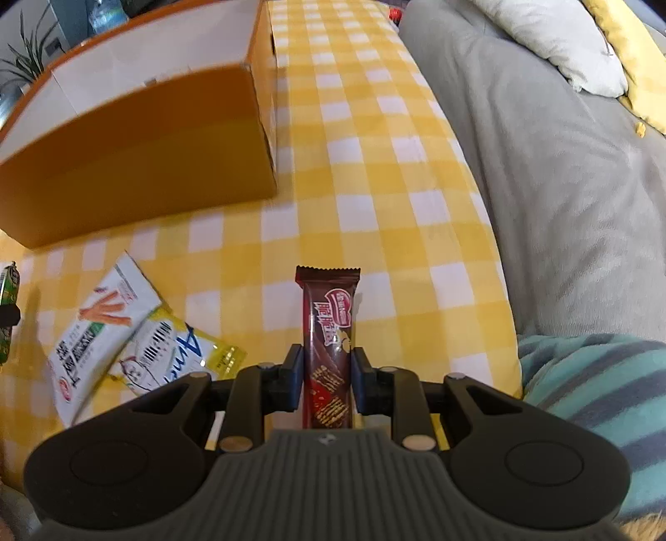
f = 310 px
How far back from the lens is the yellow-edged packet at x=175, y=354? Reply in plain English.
Approximately 0.17 m.
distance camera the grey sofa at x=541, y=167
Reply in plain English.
That's 0.31 m.
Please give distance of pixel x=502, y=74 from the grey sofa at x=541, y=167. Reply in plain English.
They're about 0.20 m apart.
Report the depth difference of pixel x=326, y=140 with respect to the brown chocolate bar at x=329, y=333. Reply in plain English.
Pixel x=326, y=140 is farther by 0.11 m.
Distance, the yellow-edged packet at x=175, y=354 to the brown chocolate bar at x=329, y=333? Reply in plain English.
I'd say 0.10 m.
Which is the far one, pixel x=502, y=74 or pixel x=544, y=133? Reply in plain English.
The farther one is pixel x=502, y=74.
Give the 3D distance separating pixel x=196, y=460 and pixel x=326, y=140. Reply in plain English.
My estimate is 0.25 m.
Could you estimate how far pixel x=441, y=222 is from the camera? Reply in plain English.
About 0.22 m.
